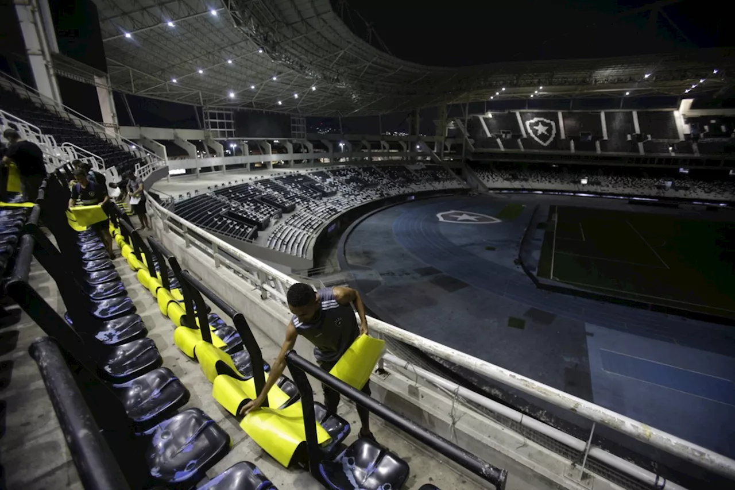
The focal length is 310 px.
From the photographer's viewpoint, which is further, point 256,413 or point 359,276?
point 359,276

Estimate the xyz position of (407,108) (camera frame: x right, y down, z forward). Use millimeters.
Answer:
(5906, -19853, 45562)

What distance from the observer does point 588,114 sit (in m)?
43.9

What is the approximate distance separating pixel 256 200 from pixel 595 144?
1731 inches

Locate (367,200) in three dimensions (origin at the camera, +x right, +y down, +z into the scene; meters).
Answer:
(-0.03, -4.44, 31.34)

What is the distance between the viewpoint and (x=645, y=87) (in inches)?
1352

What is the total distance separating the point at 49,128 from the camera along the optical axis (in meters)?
13.8

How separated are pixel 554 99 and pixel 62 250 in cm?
5634

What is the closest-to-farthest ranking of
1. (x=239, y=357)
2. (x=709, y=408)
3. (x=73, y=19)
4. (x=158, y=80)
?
(x=239, y=357), (x=709, y=408), (x=73, y=19), (x=158, y=80)

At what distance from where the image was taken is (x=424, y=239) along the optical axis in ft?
70.2

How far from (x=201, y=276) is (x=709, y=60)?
135 feet

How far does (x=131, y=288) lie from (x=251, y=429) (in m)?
3.79

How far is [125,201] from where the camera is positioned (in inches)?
434

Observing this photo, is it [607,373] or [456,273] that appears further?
[456,273]

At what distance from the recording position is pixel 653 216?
93.4ft

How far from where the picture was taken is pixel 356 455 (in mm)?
2117

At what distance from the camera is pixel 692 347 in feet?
32.6

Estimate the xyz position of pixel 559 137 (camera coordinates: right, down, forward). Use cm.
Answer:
(2675, -1500, 4362)

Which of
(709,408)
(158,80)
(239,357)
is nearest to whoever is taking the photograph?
(239,357)

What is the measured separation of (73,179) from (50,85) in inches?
626

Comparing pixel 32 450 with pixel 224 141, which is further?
pixel 224 141

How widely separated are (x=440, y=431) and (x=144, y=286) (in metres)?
4.75

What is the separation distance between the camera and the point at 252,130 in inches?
1437
